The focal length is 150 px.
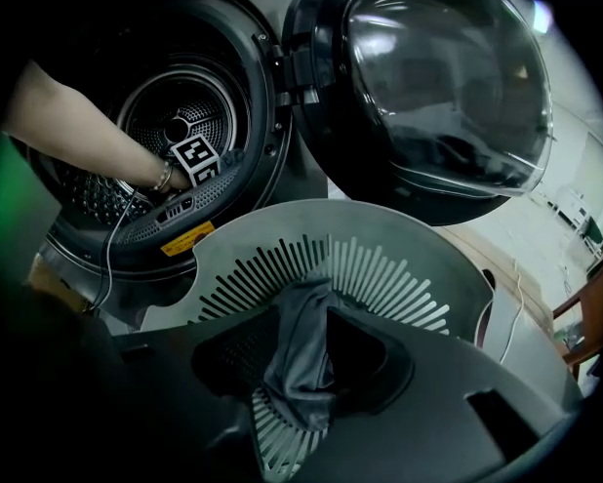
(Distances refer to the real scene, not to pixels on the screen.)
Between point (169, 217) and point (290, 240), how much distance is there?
0.704 ft

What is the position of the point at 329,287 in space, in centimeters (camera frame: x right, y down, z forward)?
(5.9, 9.9, 30.4)

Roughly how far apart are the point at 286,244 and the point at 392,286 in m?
0.192

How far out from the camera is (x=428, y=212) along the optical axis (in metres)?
0.208

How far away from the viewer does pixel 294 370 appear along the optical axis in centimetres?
17.9

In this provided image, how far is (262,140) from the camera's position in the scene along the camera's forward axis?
196 mm

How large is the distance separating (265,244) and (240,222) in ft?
0.189

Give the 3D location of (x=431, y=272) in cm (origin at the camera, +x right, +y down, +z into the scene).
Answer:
(15.9, 3.9, 14.2)

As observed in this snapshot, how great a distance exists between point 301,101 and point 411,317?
0.349m

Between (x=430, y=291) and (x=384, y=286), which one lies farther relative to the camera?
(x=384, y=286)

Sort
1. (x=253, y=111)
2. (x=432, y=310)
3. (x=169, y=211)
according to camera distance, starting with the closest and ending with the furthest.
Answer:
1. (x=432, y=310)
2. (x=253, y=111)
3. (x=169, y=211)

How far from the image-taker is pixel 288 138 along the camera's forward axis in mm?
202

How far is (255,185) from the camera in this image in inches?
9.12

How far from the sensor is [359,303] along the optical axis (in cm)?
33.0

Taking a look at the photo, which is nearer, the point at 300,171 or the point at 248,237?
the point at 248,237

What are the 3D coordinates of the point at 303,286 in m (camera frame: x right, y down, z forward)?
(0.005, 0.091, 0.289)

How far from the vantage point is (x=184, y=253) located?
8.79 inches

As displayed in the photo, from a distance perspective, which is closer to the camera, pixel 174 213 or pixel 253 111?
pixel 253 111

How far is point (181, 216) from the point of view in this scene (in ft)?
0.672

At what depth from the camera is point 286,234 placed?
0.779 feet

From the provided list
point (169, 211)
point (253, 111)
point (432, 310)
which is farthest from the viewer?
point (169, 211)

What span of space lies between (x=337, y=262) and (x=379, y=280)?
0.273ft

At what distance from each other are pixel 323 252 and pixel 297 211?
0.097 meters
